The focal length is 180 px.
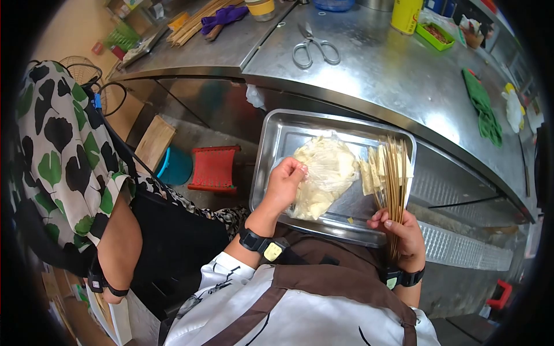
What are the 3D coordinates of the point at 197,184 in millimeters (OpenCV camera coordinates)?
(-444, 92, 904)

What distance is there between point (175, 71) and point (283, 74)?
431 mm

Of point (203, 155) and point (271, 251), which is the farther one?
point (203, 155)

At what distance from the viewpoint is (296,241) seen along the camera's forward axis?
378 millimetres

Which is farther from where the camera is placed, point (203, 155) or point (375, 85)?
point (203, 155)

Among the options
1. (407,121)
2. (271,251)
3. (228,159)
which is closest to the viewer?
(271,251)

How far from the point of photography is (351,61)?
340 mm

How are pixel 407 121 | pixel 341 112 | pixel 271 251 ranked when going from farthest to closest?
1. pixel 341 112
2. pixel 407 121
3. pixel 271 251

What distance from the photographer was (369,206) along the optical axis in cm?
40.8

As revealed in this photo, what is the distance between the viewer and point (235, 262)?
0.31 metres

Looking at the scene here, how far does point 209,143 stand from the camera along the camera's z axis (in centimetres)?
127.1

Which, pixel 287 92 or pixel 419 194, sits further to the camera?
pixel 419 194

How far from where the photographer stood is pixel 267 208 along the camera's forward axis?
316 mm

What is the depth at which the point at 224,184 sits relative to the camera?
861 mm

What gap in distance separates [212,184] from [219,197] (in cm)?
29.1

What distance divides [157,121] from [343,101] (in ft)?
3.98

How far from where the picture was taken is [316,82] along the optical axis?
339 mm

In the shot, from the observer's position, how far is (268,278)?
21.9cm

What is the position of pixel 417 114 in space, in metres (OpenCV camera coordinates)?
(0.291, -0.111, 0.277)

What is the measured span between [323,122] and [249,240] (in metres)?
0.35

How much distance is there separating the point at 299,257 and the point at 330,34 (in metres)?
0.57

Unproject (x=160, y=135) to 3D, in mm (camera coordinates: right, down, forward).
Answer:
(-798, -217, 990)

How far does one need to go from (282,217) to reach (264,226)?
150mm
